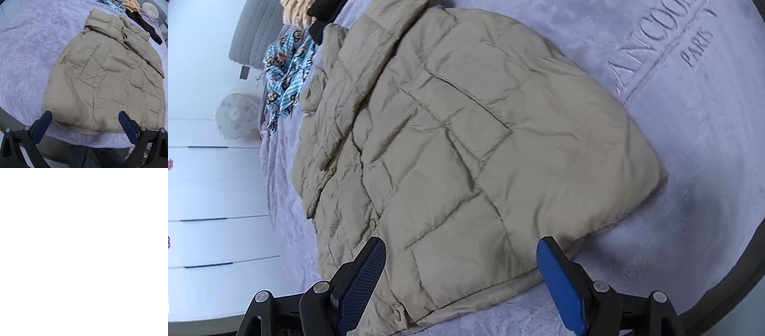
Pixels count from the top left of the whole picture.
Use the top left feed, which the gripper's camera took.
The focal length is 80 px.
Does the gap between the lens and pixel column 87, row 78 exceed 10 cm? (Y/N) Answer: Y
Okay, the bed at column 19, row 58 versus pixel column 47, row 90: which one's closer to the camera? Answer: pixel column 47, row 90
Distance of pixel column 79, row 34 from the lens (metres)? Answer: 0.237 m
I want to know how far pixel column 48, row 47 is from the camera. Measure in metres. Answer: 0.210 m
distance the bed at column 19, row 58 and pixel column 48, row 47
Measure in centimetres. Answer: 9.6 cm
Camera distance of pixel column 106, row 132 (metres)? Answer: 0.152 m
